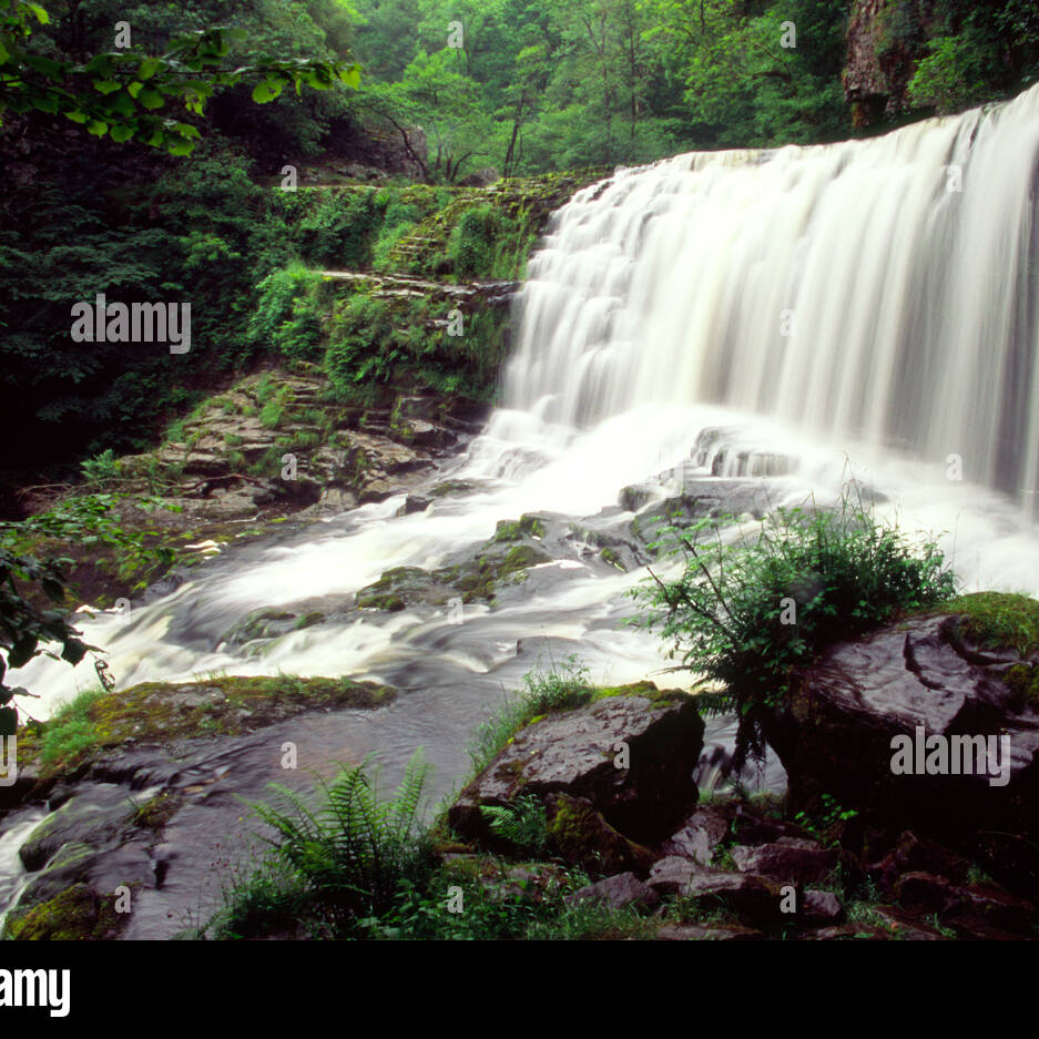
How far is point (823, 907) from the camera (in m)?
3.787
